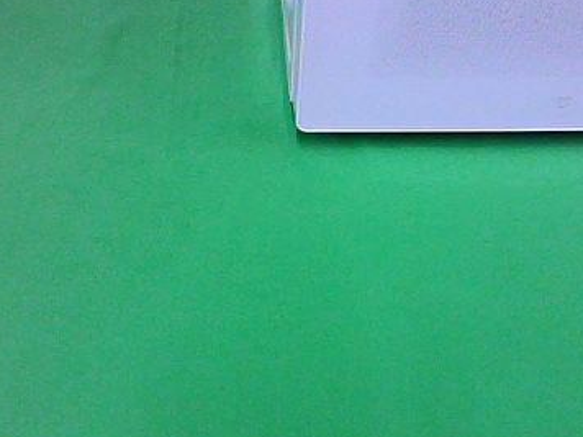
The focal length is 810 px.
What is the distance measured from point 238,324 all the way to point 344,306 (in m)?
0.060

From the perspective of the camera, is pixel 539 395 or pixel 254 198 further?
pixel 254 198

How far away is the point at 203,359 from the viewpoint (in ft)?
1.403

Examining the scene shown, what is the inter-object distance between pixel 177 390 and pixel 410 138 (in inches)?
9.47

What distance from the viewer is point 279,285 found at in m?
0.461

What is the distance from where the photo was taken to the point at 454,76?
50.4 cm

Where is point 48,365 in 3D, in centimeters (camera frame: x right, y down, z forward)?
(-12.6, 7.7, 42.3)

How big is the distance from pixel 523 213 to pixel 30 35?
0.390m

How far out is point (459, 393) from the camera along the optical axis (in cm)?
41.6

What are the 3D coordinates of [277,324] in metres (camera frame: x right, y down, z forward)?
(-0.008, 0.058, 0.443)

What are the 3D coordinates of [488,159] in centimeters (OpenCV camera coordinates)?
(13.1, -3.9, 53.5)

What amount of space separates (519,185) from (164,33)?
0.967 feet

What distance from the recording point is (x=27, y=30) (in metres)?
0.627

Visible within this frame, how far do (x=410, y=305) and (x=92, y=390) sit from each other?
0.177 meters

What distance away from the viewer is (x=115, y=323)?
442 mm

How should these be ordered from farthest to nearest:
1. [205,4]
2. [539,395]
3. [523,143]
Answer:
[205,4], [523,143], [539,395]

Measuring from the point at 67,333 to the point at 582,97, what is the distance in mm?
350

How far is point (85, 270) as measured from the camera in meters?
0.467

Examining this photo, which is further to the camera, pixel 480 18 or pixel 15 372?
pixel 480 18

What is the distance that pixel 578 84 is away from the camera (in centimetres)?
51.6

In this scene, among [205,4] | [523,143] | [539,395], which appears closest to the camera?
[539,395]

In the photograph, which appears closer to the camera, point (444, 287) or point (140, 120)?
point (444, 287)

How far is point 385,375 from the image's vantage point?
1.386 feet
